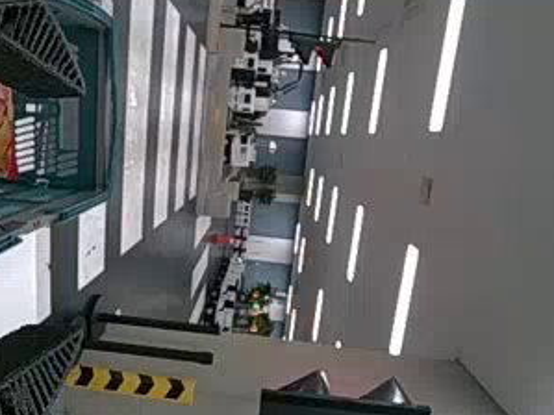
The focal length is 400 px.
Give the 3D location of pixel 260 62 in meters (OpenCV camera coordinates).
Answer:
(-0.415, -3.396, 9.398)

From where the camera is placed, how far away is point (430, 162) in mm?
4120

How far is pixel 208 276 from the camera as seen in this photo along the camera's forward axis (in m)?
9.279

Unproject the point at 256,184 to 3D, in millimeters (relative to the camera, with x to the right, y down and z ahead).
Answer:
(-708, -758, 13186)

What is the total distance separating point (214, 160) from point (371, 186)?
273.9cm

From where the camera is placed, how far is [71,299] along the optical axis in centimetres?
229.7

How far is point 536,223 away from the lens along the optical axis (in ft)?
8.295

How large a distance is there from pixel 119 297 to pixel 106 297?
1.075ft

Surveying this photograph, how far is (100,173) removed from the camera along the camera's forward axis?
447 mm

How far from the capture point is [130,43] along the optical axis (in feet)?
9.266

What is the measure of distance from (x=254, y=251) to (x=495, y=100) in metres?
10.867

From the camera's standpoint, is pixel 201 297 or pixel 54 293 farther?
pixel 201 297

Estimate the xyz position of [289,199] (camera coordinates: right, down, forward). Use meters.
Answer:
(0.375, -0.272, 13.263)

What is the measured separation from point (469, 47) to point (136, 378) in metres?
3.685

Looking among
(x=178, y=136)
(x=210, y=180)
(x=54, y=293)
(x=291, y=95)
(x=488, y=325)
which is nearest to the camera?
(x=54, y=293)

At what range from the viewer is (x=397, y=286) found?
4.603 meters

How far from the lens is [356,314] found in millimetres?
6038

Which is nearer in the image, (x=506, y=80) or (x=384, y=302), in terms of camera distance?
(x=506, y=80)

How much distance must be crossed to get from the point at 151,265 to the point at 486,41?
3.585m

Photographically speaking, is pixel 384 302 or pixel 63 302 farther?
pixel 384 302

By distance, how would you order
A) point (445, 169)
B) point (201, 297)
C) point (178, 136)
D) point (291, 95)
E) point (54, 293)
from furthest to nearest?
1. point (291, 95)
2. point (201, 297)
3. point (178, 136)
4. point (445, 169)
5. point (54, 293)

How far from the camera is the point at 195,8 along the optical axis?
482.8cm

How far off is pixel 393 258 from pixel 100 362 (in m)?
3.464
